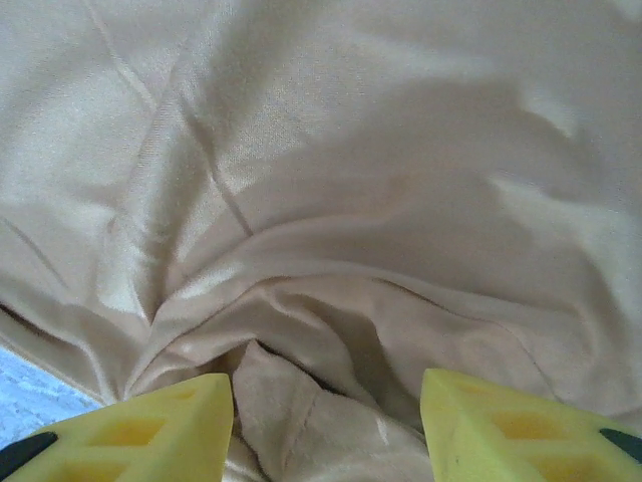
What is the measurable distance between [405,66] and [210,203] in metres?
0.067

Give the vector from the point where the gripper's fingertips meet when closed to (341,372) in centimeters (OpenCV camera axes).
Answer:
(0.5, 0.4, 2.5)

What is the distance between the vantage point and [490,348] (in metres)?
0.122

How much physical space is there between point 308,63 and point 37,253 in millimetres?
110

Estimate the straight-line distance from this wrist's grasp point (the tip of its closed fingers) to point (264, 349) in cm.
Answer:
3.1

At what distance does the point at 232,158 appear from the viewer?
0.113 m

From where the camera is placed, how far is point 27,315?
139 mm

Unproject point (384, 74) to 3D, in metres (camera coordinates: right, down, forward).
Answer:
(0.016, -0.043, 0.101)

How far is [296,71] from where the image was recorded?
4.08 inches

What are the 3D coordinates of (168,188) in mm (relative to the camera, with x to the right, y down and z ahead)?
(-46, -16, 118)

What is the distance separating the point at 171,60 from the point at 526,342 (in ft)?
0.433

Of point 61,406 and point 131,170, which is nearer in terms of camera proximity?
point 131,170

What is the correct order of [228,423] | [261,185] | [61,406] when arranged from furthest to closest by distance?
[61,406], [261,185], [228,423]

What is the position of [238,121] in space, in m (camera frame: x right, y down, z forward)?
(-0.024, -0.034, 0.109)

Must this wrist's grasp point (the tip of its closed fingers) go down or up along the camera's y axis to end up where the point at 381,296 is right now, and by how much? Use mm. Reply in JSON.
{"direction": "up", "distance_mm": 18}

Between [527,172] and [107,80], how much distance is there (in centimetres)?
11.9

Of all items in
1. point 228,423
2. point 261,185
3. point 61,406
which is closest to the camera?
point 228,423

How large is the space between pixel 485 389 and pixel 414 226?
4.8 cm

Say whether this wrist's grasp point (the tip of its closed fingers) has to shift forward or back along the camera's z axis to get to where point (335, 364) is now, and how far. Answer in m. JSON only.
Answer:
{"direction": "forward", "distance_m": 0.025}

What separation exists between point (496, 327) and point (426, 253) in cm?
3.3

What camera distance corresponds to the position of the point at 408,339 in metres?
0.125

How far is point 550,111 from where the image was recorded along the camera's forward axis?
0.323 feet

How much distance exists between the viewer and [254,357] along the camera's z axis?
0.378 ft

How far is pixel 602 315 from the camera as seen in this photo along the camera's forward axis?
0.113 metres

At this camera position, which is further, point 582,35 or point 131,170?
point 131,170

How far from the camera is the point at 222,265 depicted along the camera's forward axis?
12.2 cm
